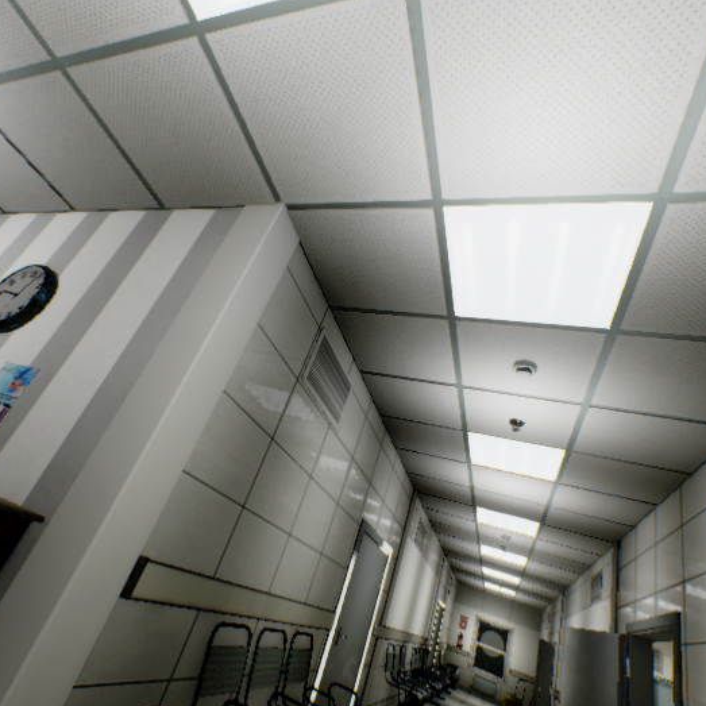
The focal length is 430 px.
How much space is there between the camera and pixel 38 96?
2593 mm

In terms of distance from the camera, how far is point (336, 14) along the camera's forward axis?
5.82 ft

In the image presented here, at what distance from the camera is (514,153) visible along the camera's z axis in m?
2.04

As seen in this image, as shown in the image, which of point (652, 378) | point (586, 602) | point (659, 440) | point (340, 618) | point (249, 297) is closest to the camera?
point (249, 297)

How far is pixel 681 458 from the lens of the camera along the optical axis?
12.6 feet

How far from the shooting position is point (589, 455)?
435 centimetres

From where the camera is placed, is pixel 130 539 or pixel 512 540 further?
pixel 512 540

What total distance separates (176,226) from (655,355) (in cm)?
331

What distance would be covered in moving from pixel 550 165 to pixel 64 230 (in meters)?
3.54

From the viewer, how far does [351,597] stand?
5002 mm

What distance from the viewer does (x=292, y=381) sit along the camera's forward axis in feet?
10.4

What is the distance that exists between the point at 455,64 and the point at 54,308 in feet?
9.12

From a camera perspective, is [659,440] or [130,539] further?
[659,440]

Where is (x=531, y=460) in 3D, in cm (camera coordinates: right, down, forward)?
(197, 121, 489)

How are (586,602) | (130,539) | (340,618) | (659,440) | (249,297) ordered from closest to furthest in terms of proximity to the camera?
(130,539) → (249,297) → (659,440) → (340,618) → (586,602)

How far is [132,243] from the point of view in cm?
302

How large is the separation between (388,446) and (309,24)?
4.69 metres

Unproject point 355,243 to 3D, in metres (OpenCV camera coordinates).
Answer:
(0.01, -0.71, 2.84)

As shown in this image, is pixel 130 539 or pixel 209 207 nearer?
pixel 130 539

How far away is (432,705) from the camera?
31.0ft

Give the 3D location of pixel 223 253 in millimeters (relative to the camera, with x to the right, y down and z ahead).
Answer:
(-800, -608, 2621)

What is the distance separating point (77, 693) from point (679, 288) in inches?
137

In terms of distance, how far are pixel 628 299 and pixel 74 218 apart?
4.07 metres
